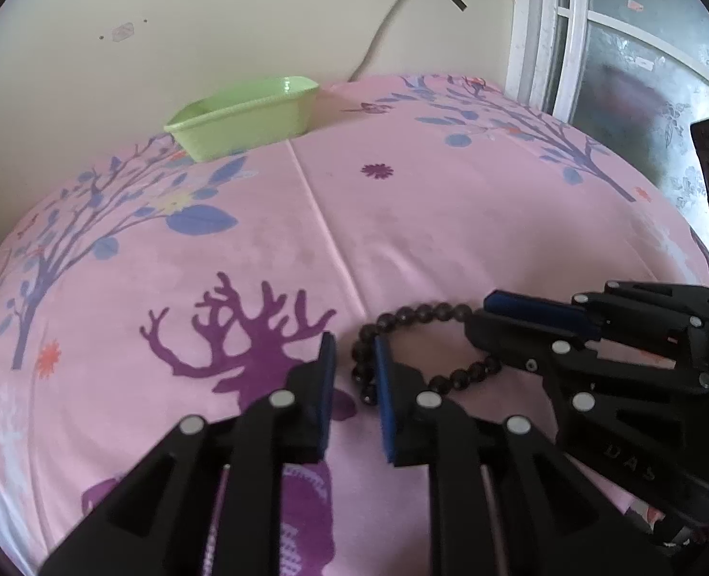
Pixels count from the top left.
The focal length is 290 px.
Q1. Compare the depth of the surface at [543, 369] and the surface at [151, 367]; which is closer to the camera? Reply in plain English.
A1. Depth-wise, of the surface at [543, 369] and the surface at [151, 367], the nearer is the surface at [543, 369].

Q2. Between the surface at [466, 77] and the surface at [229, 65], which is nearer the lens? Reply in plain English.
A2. In this photo, of the surface at [229, 65] and the surface at [466, 77], the one closer to the camera is the surface at [229, 65].

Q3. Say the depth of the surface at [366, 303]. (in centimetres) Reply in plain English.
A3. Seen from the camera, the surface at [366, 303] lies at a depth of 14.4 cm.

